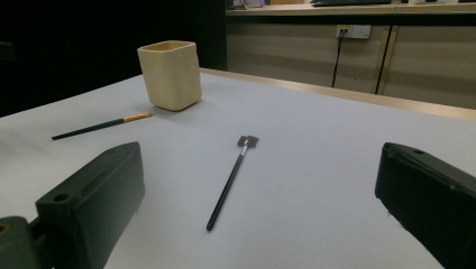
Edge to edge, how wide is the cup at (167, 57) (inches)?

3.9

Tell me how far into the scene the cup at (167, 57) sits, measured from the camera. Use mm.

394

